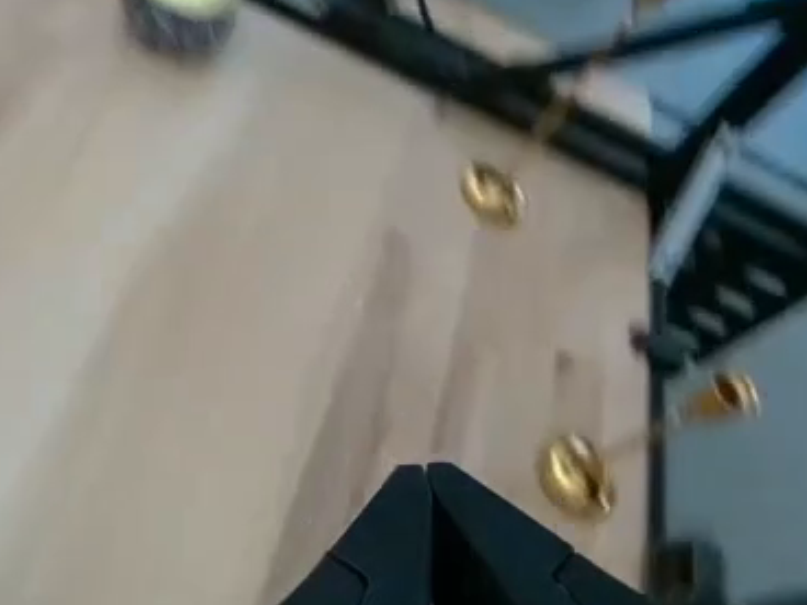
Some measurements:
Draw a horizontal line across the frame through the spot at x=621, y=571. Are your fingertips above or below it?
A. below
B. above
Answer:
B.
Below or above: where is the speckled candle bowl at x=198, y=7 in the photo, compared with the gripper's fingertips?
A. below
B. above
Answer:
B.
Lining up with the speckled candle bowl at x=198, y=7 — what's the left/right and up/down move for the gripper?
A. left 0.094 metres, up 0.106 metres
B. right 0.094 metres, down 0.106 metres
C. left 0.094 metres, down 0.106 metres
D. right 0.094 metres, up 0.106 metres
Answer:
A.
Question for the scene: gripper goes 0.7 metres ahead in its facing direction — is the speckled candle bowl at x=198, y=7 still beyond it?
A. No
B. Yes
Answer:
A.
